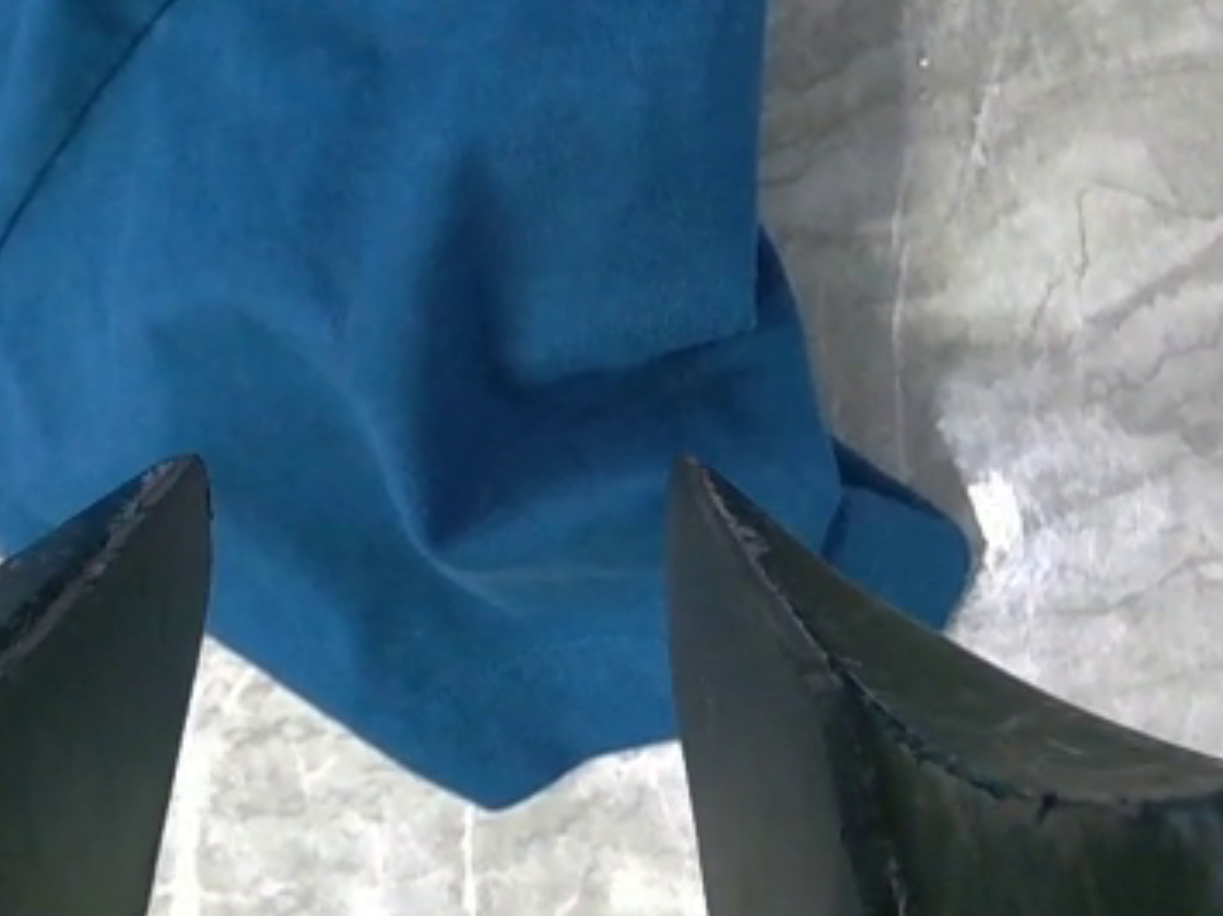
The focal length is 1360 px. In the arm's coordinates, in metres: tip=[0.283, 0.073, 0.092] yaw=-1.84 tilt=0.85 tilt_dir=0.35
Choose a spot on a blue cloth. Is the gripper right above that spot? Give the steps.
Blue cloth: pixel (170, 22)
Spot straight below the gripper: (639, 392)
Error right in the image ≈ -0.079 m
Error up in the image ≈ 0.051 m
Image right, in the arm's axes = (cos(yaw), sin(yaw)) = (cos(-1.84), sin(-1.84)) = (-0.266, -0.964)
Image up, in the arm's axes = (-sin(yaw), cos(yaw)) = (0.964, -0.266)
Move = error right · image right + error up · image up = -0.079 · (-0.266, -0.964) + 0.051 · (0.964, -0.266) = (0.070, 0.063) m
New position = tip + move = (0.283, 0.073) + (0.070, 0.063) = (0.353, 0.136) m
Distance to move = √(0.070² + 0.063²) = 0.094 m
Lined up (within 0.02 m)? 0.094 ≥ 0.02, so no
